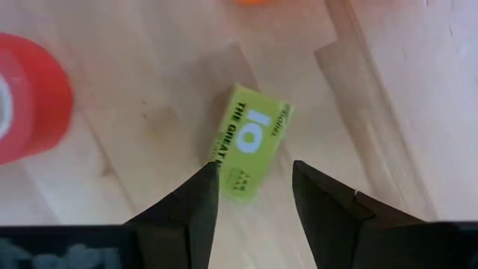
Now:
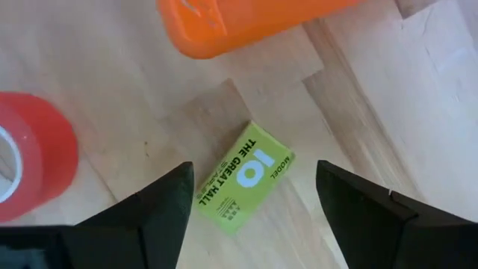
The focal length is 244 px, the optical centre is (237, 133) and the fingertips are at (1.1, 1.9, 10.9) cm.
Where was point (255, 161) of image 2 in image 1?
[250, 124]
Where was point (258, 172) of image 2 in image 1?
[256, 134]
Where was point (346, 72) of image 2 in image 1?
[360, 46]
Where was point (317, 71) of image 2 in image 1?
[329, 43]
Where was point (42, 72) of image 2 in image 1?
[40, 16]
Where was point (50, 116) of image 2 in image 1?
[45, 63]
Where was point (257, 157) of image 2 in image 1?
[251, 119]
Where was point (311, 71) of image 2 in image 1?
[324, 42]
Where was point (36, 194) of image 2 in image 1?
[25, 142]
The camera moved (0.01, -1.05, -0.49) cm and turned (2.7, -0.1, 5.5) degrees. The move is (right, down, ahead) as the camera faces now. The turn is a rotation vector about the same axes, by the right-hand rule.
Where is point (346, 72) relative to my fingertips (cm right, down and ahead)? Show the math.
Match in image 1: (360, 46)
Lens distortion: small
Without the rotation = (360, 46) rotated by (-2.7, 0.1, -5.5) degrees = (350, 48)
Disparity in y = 48 - 72 = -24 px
Pixels from centre = 48 - 133 = -85 px
Depth = (focal length · move down - pixels from centre · move ahead) / disparity = (244 · (-1.05) - (-85) · (-0.49)) / (-24) = (-256.2 - 41.65) / (-24) = -297.85 / (-24) = 12.4 cm
Right of the camera = (x - centre x) · depth / focal length = (346 - 237) · 12.4 / 244 = 5.5 cm
Down from the camera = (y - centre y) · depth / focal length = (72 - 133) · 12.4 / 244 = -3.1 cm
From the fingertips = (right, down, depth) - fingertips = (5.5, -3.1, 12.4) - (1.1, 1.9, 10.9) = (4.4, -5.0, 1.5) cm
If I closed now, would that point be between the fingertips? no
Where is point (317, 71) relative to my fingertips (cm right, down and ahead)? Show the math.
Match in image 1: (329, 43)
Lens distortion: small
Without the rotation = (329, 43) rotated by (-2.7, 0.1, -5.5) degrees = (320, 48)
Disparity in y = 48 - 71 = -23 px
Pixels from centre = 48 - 133 = -85 px
Depth = (focal length · move down - pixels from centre · move ahead) / disparity = (244 · (-1.05) - (-85) · (-0.49)) / (-23) = (-256.2 - 41.65) / (-23) = -297.85 / (-23) = 13.0 cm
Right of the camera = (x - centre x) · depth / focal length = (317 - 237) · 13.0 / 244 = 4.3 cm
Down from the camera = (y - centre y) · depth / focal length = (71 - 133) · 13.0 / 244 = -3.3 cm
From the fingertips = (right, down, depth) - fingertips = (4.3, -3.3, 13.0) - (1.1, 1.9, 10.9) = (3.2, -5.2, 2.1) cm
If I closed now, would that point be between the fingertips? no
